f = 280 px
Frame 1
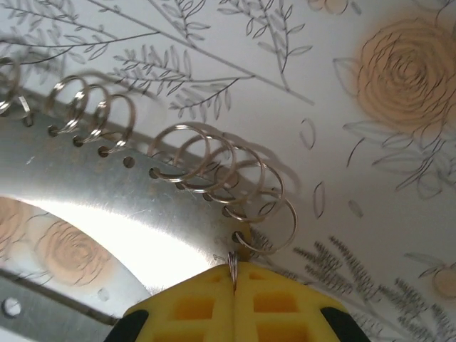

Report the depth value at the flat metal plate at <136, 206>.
4.0 inches.
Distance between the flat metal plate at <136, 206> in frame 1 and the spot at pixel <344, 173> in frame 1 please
3.1 inches.
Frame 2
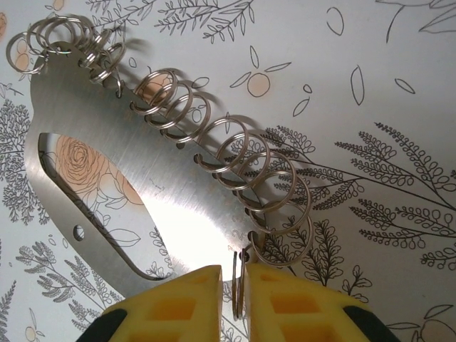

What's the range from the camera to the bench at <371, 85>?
3.6 inches.
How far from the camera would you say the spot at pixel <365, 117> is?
3.6 inches.
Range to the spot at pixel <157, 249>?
4.8 inches.
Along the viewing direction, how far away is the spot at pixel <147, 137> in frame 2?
4.7 inches.
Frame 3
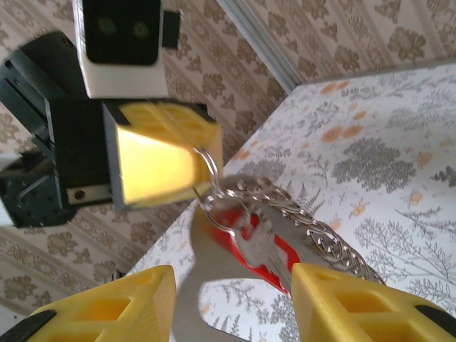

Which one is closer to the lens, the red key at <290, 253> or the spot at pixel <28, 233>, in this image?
The red key at <290, 253>.
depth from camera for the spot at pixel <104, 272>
29.3 inches.
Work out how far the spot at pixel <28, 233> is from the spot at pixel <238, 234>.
29.5 inches.
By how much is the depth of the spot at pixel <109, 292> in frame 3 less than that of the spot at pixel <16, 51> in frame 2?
3.8 inches.
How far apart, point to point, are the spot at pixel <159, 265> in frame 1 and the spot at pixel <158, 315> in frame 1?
1.7 inches.
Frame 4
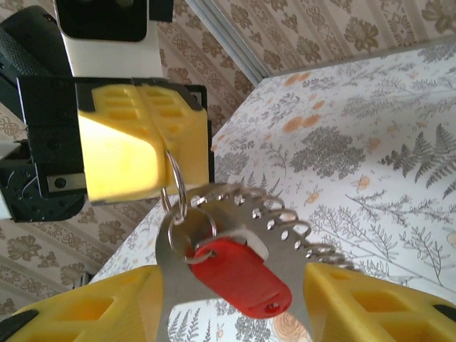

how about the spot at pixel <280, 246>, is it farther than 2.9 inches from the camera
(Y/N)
Y.
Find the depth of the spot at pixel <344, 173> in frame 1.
4.0 inches.
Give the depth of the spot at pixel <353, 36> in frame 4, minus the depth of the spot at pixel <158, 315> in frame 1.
17.6 inches.
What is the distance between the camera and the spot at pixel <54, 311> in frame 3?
2.5 inches.
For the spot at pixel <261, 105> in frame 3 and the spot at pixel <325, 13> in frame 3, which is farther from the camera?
The spot at pixel <261, 105> in frame 3.
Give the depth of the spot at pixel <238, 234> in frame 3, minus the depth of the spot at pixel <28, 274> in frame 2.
-1.9 inches.
